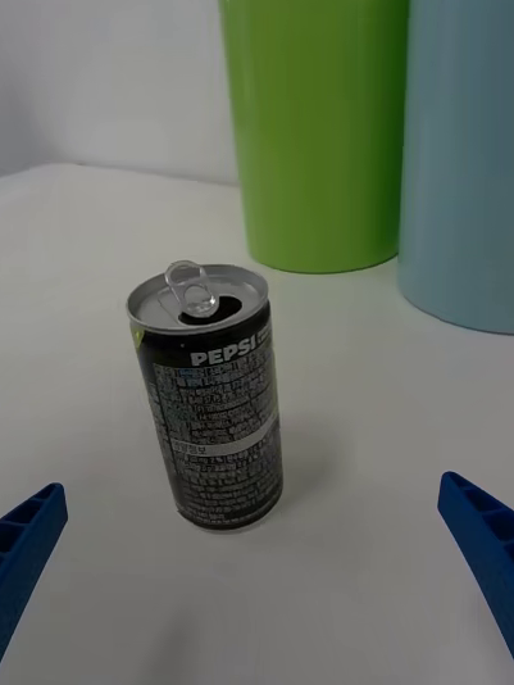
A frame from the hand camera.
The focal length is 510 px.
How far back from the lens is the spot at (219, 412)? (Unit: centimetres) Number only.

18.0

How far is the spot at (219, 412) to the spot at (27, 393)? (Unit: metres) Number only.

0.190

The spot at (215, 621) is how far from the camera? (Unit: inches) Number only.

7.2

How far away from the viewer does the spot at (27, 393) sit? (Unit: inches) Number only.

12.5

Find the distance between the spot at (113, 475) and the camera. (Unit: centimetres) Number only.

24.9

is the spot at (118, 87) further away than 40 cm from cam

yes

